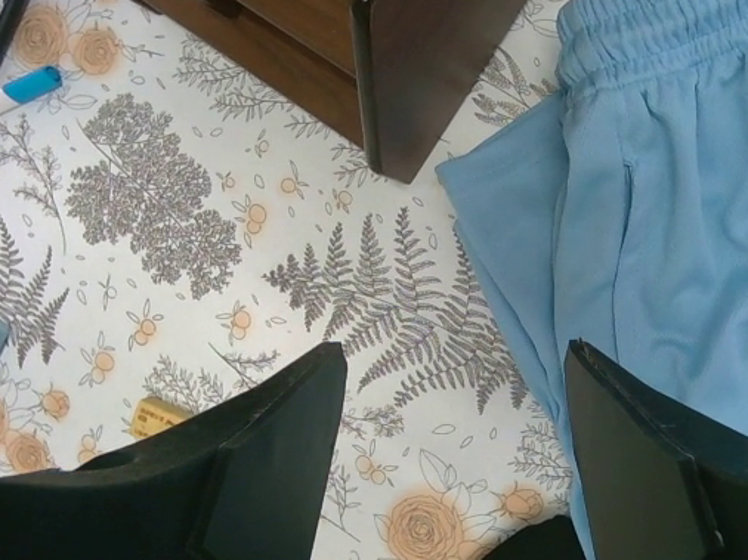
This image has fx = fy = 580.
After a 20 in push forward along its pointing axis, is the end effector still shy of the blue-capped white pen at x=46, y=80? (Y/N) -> N
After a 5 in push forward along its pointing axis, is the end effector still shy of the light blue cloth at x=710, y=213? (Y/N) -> N
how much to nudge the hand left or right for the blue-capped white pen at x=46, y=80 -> That's 241 mm left.
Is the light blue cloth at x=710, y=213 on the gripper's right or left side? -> My answer: right.
